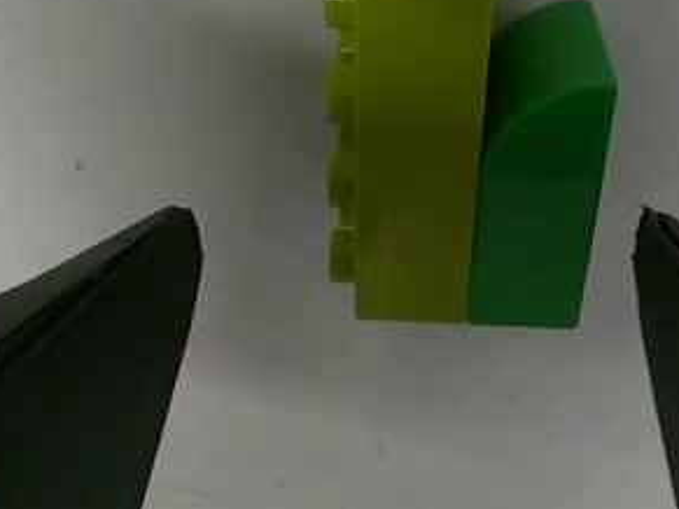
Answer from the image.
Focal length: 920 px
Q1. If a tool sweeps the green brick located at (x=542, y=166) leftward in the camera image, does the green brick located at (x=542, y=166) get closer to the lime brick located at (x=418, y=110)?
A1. Yes.

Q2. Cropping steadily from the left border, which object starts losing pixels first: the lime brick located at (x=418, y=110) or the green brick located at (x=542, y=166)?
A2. The lime brick.

